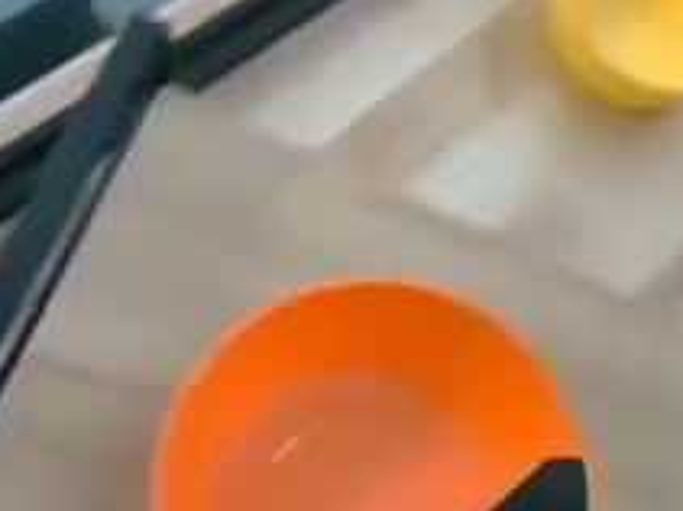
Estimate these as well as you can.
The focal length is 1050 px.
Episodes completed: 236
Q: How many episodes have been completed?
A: 236 episodes.
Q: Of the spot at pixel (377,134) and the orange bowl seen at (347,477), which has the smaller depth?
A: orange bowl seen at (347,477)
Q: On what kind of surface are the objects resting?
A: A pale, wood-like surface.
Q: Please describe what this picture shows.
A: The picture shows a blurry view of an orange bowl on a pale surface, with part of a yellow round object and some dark bars near the edges.
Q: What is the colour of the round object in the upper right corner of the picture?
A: The object in the upper right corner is yellow.
